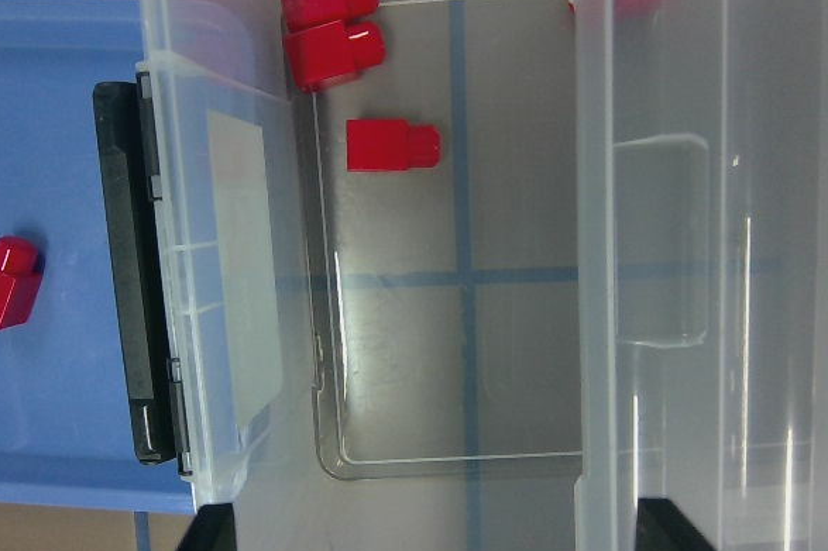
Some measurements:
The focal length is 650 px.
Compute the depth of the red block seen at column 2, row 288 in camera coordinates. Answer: 16.7 inches.
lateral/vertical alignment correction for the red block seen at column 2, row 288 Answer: 10.2 inches to the left, 0.9 inches up.
